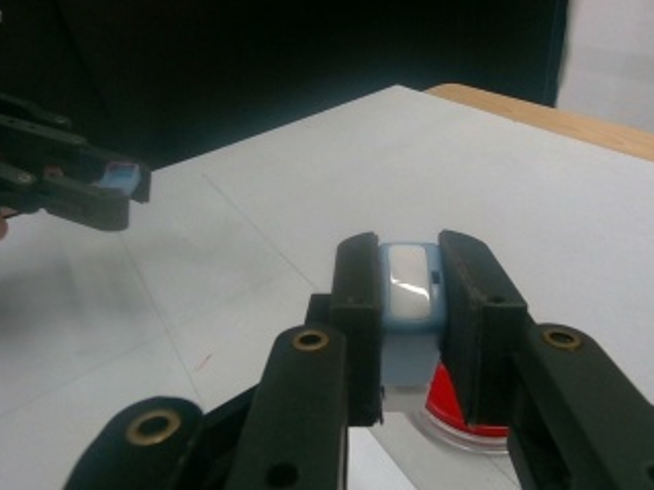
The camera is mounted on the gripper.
If I'm looking through this camera, how far away is the dish at (448, 415)? Roughly is fine. Use a full sentence.
Answer: The dish at (448, 415) sits 19 centimetres from the camera.
Could you work out the distance between the dish at (448, 415) and point (599, 270)? Roughly is fine. Use a full sentence.
Answer: The 3D distance between the dish at (448, 415) and point (599, 270) comes to 15 centimetres.
Along the viewing direction, how far away is point (7, 158)? Roughly is fine. Use a full sentence.
Answer: Point (7, 158) is at a depth of 27 centimetres.
Depth reading at point (250, 72)? Roughly is fine. Use a full sentence.
Answer: Point (250, 72) lies at roughly 87 centimetres from the camera.
